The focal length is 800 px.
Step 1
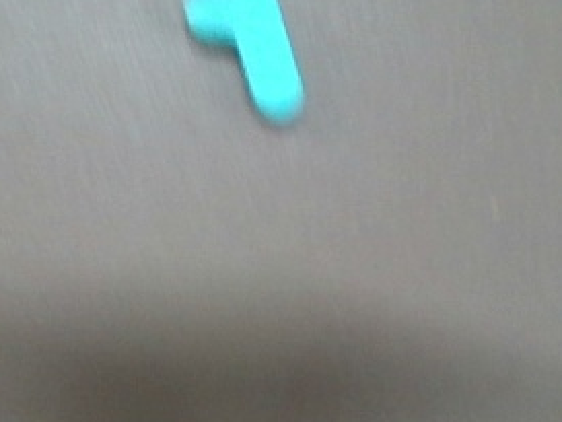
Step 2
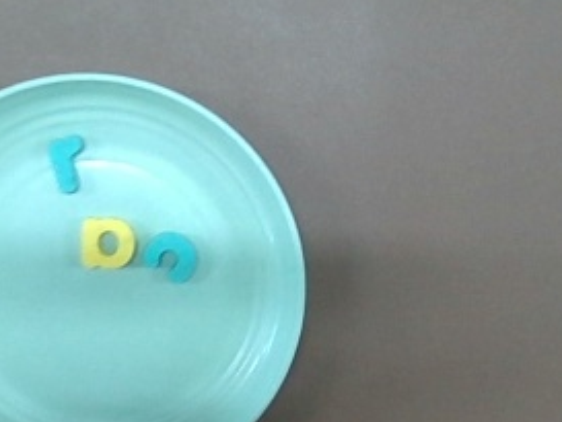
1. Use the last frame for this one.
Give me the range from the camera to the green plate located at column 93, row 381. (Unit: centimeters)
Approx. 38.2 cm
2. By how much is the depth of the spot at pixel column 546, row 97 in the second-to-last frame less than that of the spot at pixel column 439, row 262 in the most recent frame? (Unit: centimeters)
23.8 cm
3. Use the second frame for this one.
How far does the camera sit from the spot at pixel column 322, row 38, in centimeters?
Approx. 38.5 cm
